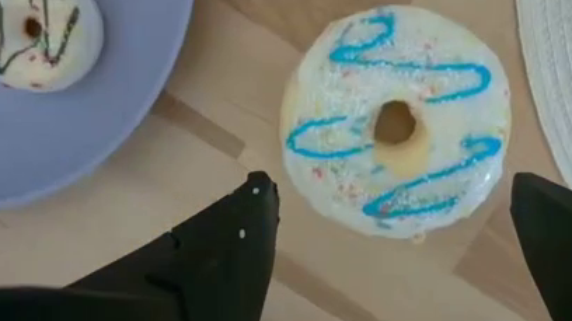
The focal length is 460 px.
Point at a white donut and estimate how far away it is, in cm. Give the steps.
Position in the image: (394, 58)
Endpoints: (376, 233), (414, 8)
Size in the image = √((414 - 376)² + (233 - 8)²) = 228 px
Real size ≈ 7.9 cm
Depth = focal length · real size / size in the image = 460 · 7.9 / 228 = 15.9 cm
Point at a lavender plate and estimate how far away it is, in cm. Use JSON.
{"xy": [2, 143], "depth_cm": 18.3}
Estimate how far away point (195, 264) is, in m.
0.064
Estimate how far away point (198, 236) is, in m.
0.073
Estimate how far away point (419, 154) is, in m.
0.156
